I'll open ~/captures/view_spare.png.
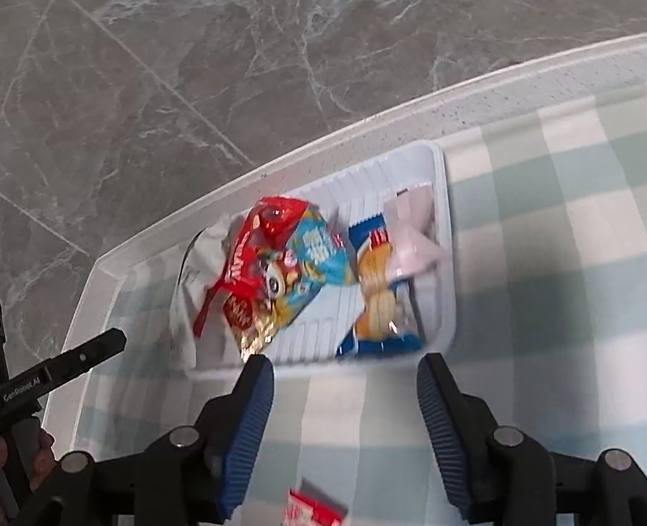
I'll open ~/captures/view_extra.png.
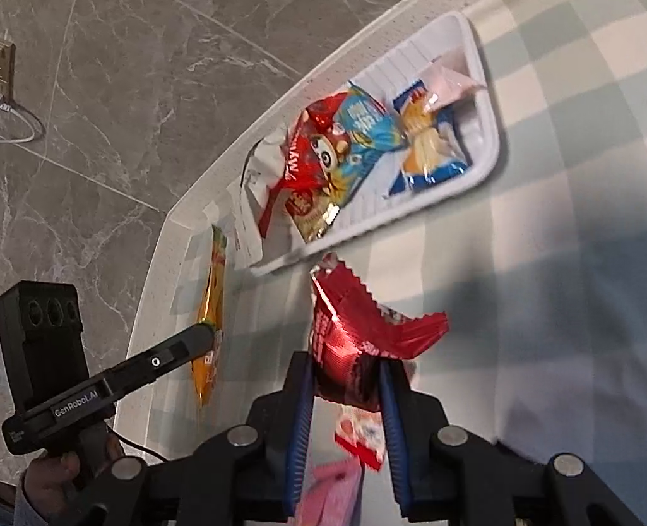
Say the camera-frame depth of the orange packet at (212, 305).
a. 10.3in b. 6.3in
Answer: a. 10.3in
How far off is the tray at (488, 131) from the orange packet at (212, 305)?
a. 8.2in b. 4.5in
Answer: a. 8.2in
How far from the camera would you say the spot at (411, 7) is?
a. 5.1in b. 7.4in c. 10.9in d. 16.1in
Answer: c. 10.9in
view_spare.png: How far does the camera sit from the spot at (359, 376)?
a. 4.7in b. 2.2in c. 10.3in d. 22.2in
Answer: c. 10.3in
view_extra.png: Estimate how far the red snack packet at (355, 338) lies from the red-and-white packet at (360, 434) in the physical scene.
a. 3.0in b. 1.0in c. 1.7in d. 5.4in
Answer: d. 5.4in
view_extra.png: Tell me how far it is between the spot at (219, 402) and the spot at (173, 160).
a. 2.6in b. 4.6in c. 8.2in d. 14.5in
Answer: d. 14.5in
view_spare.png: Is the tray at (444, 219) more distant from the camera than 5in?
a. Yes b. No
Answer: a. Yes
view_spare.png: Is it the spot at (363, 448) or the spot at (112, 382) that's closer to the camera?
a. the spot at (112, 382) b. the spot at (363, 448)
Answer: b. the spot at (363, 448)
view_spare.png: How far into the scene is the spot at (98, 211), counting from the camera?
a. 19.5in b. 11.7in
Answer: a. 19.5in
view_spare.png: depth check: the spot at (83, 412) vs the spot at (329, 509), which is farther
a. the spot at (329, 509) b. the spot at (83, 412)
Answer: b. the spot at (83, 412)
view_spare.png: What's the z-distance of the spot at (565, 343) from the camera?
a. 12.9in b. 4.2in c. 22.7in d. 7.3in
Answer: d. 7.3in
